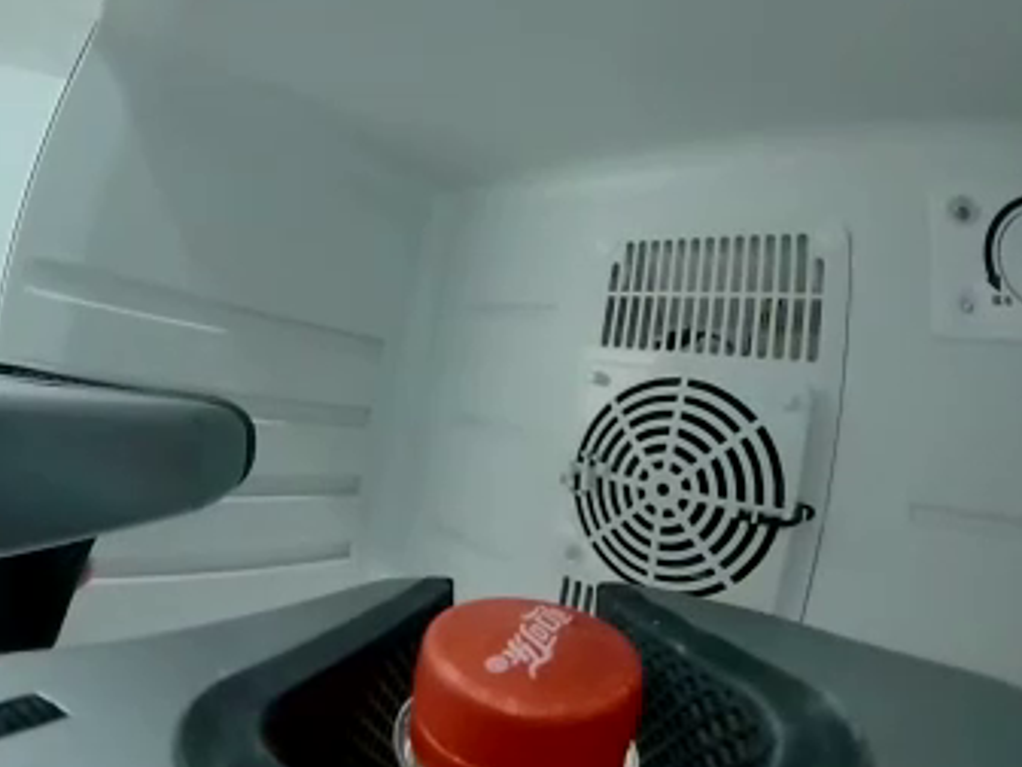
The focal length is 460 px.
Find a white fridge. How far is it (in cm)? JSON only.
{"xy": [311, 56], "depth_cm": 14.9}
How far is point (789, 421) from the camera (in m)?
0.143
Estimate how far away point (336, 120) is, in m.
0.193
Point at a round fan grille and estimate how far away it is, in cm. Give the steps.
Pixel: (688, 482)
Edges: (600, 409), (759, 568)
Size in pixels = sqrt((759 - 600)**2 + (568 - 409)**2) = 225 px
Actual size ~ 8.3 cm
Distance from the camera = focal length * actual size / size in pixels = 460 * 8.3 / 225 = 17.0 cm
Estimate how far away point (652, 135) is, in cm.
17.4
